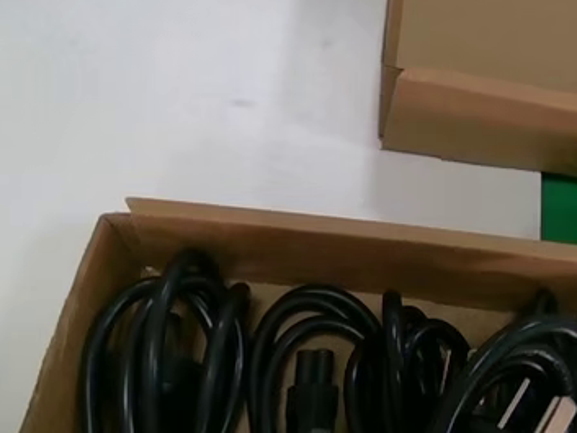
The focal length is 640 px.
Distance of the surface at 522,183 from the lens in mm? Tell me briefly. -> 288 millimeters, roughly.
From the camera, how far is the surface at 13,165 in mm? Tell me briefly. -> Approximately 296 millimeters.
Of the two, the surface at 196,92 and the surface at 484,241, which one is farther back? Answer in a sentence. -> It's the surface at 196,92.
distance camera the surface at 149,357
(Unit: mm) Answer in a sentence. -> I'd say 207 millimeters.
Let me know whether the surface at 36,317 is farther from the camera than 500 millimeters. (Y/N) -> N
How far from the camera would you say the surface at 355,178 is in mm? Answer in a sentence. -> The depth is 291 millimeters.
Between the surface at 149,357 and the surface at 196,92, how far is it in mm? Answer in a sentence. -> The distance is about 147 millimeters.
